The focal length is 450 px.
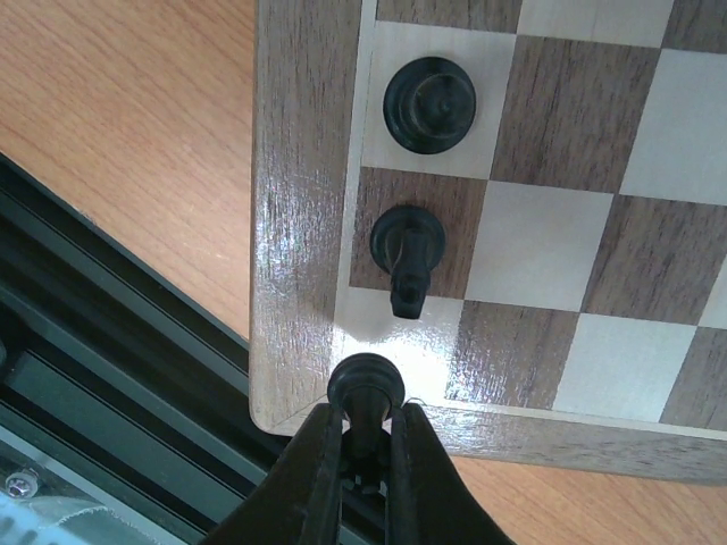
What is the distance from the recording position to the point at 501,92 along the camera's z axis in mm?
96

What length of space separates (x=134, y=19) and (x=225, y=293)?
0.264ft

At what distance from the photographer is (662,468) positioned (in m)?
0.129

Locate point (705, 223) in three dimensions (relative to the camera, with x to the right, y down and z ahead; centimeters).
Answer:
(8.0, -1.1, 10.3)

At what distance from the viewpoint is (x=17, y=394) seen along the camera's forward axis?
0.168 m

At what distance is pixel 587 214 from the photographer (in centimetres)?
10.4

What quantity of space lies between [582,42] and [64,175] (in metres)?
0.143

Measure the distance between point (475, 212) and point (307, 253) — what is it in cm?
4.2

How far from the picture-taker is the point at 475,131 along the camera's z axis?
0.326 feet

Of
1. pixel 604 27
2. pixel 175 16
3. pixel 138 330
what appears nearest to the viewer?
pixel 604 27

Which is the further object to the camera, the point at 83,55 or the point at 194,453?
the point at 194,453

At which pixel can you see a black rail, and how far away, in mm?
(91, 307), 157 mm

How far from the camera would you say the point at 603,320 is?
11.4 centimetres

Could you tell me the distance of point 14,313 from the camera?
15.4cm

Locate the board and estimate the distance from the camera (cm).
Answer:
(301, 228), 11.0 cm

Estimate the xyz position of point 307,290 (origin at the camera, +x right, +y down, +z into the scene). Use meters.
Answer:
(-0.015, 0.005, 0.116)

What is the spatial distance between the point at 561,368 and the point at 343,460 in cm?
6.9

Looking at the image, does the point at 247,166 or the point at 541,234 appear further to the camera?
the point at 247,166

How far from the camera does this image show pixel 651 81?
0.307 feet
